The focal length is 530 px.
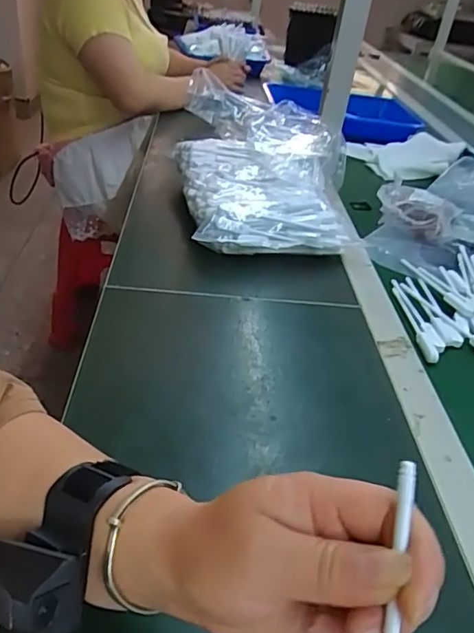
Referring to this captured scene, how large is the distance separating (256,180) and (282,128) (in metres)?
0.163

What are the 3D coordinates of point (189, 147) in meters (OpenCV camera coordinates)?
(-0.075, -0.268, 0.832)

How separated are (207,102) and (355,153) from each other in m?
0.340

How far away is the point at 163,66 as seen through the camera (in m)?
1.420

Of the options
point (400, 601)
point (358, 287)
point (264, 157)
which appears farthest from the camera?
point (264, 157)

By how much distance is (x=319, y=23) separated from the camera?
6.001 feet

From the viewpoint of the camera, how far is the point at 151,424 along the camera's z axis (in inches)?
17.88

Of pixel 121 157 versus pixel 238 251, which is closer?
pixel 238 251

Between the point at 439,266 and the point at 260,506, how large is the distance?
22.78 inches

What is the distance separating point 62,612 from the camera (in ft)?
0.744

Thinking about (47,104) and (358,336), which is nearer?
(358,336)

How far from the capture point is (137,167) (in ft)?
4.345

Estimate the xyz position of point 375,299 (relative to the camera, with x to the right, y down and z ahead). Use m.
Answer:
(0.165, -0.020, 0.639)

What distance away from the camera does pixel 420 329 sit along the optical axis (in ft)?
1.934

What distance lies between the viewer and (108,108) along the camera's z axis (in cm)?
125.0

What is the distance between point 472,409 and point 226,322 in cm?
25.4

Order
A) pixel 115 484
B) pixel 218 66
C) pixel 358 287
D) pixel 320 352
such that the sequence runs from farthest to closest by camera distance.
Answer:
1. pixel 218 66
2. pixel 358 287
3. pixel 320 352
4. pixel 115 484

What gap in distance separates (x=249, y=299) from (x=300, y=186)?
0.701ft

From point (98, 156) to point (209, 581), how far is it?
51.08 inches

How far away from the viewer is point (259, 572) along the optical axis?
0.197m

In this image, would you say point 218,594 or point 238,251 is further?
point 238,251

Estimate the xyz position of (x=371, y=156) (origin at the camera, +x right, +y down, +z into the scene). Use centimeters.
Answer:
(27.8, -33.2, 110.5)

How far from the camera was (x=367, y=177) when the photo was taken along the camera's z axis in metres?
1.062
